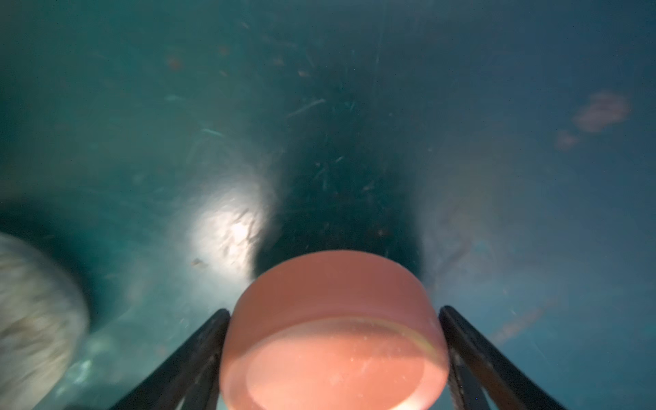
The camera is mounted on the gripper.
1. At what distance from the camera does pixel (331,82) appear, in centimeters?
about 8.0 cm
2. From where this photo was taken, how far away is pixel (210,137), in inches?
about 3.4 in
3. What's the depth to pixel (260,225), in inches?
about 3.9 in
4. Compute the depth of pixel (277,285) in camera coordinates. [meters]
about 0.075 m
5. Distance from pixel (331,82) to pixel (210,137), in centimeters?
about 4.9 cm
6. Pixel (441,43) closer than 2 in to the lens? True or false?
false
